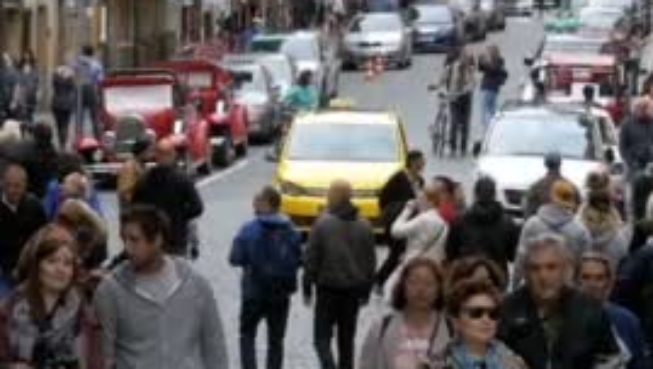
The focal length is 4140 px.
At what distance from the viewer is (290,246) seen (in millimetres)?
26214

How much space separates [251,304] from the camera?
26158 millimetres

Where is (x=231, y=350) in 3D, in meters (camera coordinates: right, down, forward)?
(-0.67, 1.19, 29.57)

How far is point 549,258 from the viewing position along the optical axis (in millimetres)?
15882

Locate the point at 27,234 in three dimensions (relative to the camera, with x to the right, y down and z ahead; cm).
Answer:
(-174, 29, 2417)

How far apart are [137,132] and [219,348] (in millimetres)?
31406

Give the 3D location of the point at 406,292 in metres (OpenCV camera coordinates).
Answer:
(0.30, 0.40, 15.38)

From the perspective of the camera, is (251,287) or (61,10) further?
(61,10)

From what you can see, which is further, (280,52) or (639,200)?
(280,52)

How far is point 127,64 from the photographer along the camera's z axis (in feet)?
255

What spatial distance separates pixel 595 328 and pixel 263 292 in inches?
396

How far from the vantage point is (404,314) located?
15.5m

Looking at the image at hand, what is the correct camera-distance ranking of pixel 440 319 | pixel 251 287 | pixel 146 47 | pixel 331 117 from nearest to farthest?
pixel 440 319 < pixel 251 287 < pixel 331 117 < pixel 146 47

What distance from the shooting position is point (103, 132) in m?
52.1

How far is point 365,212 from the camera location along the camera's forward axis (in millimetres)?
41127

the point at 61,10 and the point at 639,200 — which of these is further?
the point at 61,10

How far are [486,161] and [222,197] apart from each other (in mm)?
6734

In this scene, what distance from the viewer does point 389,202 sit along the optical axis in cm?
3044

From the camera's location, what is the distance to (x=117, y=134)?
48.6 m

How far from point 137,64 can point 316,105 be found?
14.9m

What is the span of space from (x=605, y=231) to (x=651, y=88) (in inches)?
1313

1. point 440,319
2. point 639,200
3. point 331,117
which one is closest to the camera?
point 440,319

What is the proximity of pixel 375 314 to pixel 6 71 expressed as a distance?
70.1 ft
